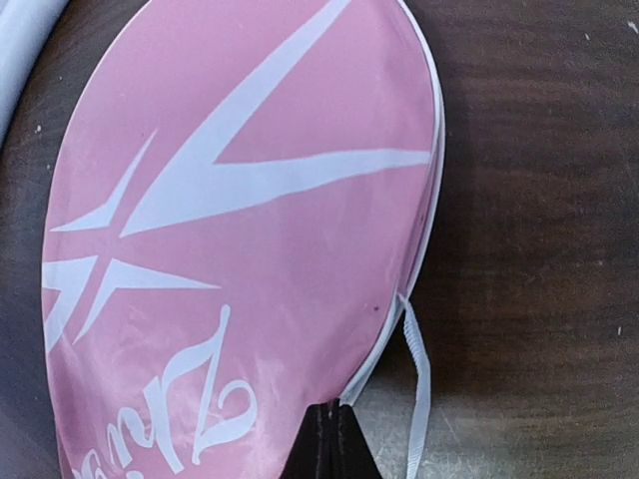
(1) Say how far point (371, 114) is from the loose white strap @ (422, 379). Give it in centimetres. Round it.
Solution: 10 cm
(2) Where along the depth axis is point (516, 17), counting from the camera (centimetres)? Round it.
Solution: 11 cm
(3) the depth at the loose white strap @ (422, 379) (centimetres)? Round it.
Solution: 11 cm
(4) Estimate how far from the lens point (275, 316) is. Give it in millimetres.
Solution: 118 mm
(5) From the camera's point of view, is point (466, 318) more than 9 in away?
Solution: No
